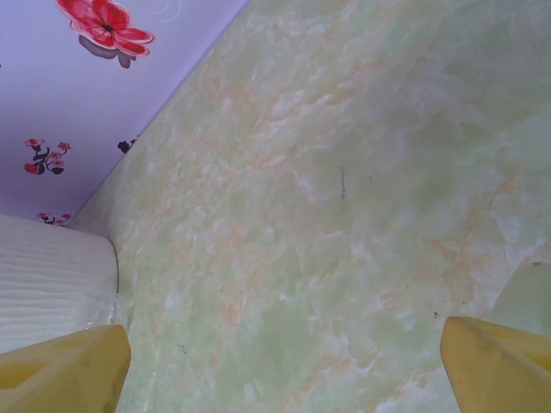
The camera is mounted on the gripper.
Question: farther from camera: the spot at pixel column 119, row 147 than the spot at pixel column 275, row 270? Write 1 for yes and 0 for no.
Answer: 1

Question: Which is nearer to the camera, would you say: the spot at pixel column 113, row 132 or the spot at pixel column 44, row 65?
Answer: spot at pixel column 44, row 65

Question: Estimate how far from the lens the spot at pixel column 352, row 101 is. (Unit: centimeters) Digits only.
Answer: 27.9

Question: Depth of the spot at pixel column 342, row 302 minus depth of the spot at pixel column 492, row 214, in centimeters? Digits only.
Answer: 5.3

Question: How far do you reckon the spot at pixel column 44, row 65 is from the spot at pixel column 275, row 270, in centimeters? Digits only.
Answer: 45.8

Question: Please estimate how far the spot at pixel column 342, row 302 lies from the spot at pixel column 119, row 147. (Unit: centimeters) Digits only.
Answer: 55.6

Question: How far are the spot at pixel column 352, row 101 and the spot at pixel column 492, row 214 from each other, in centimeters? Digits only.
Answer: 14.1

